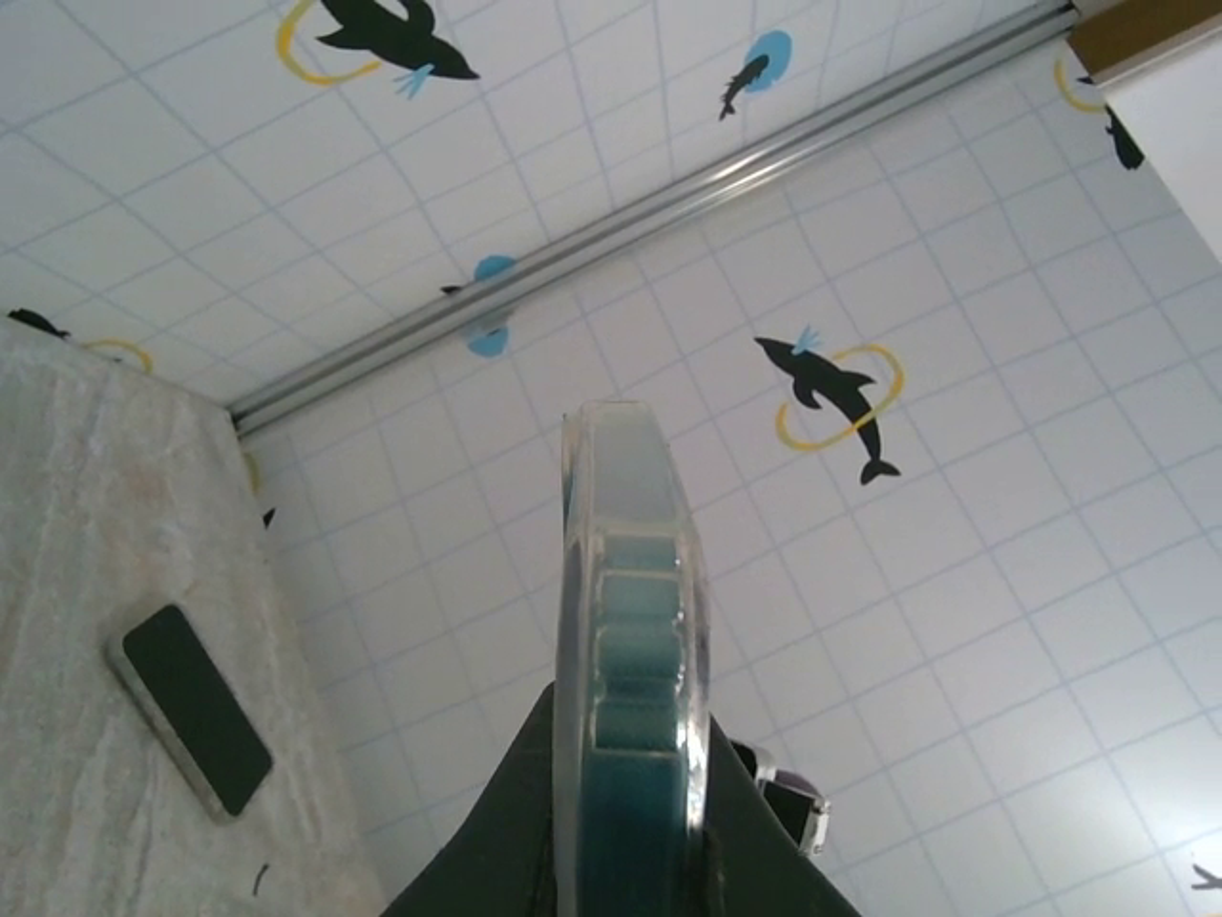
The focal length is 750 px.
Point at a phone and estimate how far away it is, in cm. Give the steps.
Position in the image: (163, 663)
Edges: (139, 625), (248, 802)
Apparent size = √((248 - 139)² + (802 - 625)²) = 208 px
Real size ≈ 14.4 cm
Distance from the camera = focal length · real size / apparent size = 750 · 14.4 / 208 = 51.9 cm
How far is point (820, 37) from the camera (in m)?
0.655
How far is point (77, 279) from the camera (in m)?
0.548
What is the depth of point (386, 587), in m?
0.764
